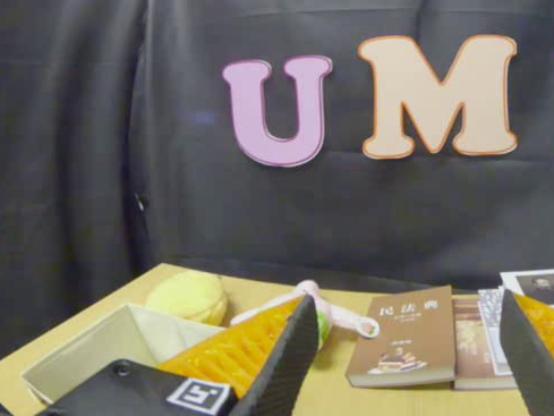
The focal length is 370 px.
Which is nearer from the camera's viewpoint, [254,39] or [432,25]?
[432,25]

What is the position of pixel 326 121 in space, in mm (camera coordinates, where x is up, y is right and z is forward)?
(243, 118, 894)

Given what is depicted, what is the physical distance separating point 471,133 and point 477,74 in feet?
0.532

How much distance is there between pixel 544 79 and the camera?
626mm

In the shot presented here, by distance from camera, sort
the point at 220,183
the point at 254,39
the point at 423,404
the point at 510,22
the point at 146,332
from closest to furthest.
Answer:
the point at 423,404 → the point at 146,332 → the point at 510,22 → the point at 254,39 → the point at 220,183

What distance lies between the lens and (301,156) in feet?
3.112

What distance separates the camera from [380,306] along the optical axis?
0.696 m

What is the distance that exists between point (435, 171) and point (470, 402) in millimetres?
596

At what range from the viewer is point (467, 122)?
74.1 cm

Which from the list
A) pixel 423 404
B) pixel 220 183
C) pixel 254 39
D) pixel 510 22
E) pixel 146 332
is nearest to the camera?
pixel 423 404

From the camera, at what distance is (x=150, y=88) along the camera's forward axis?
3.494 feet

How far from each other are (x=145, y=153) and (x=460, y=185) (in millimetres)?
925

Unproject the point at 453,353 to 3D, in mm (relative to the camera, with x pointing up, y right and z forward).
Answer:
(-256, 234, 467)

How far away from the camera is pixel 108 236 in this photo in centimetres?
112.1

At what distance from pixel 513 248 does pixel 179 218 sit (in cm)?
95.6

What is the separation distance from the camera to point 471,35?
67.8 cm

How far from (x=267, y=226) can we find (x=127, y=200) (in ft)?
1.638

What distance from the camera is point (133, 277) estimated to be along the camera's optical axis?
47.16 inches

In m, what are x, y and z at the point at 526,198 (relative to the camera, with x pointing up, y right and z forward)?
(0.010, 0.564, 0.715)

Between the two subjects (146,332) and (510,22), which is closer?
(146,332)

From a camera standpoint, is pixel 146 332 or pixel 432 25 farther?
pixel 432 25

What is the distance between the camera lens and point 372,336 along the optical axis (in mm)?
598

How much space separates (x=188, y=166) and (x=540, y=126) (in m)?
0.961
